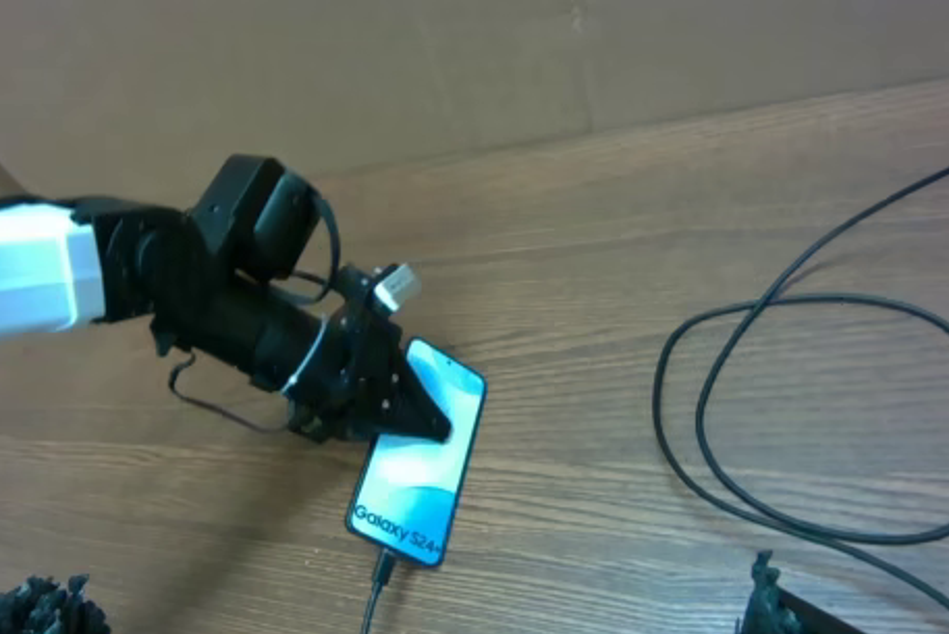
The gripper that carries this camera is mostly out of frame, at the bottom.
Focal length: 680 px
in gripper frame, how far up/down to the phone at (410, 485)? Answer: down: 20 cm
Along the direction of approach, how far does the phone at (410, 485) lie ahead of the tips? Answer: 33 cm
